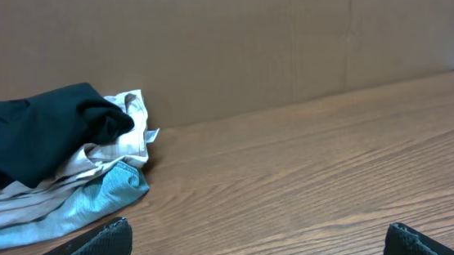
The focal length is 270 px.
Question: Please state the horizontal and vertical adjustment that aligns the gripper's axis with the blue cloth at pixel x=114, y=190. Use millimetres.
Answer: Aligning the claw with the blue cloth at pixel x=114, y=190 in the end effector's frame takes 195 millimetres left and 146 millimetres down.

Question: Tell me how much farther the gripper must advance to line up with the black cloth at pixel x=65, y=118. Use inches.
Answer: The approach-axis offset between the TCP and the black cloth at pixel x=65, y=118 is 9.0 inches.

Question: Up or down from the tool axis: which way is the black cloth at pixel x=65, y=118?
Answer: For pointing at the black cloth at pixel x=65, y=118, the required vertical shift in the gripper frame is down.

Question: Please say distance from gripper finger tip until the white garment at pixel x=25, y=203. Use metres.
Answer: The white garment at pixel x=25, y=203 sits 0.362 metres from the gripper's fingertips.

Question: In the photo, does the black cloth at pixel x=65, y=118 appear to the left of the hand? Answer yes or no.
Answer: Yes.

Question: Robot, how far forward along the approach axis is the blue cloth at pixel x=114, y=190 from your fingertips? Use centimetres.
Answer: In the gripper's forward direction, the gap from the tips to the blue cloth at pixel x=114, y=190 measures 21.7 centimetres.

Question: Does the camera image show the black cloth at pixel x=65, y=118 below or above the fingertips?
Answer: The black cloth at pixel x=65, y=118 appears above the fingertips in the camera image.

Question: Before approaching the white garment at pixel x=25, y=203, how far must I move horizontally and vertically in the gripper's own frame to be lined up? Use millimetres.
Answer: In the gripper's frame, pointing the fingers straight at the white garment at pixel x=25, y=203 calls for a shift of 282 millimetres left and 138 millimetres down.

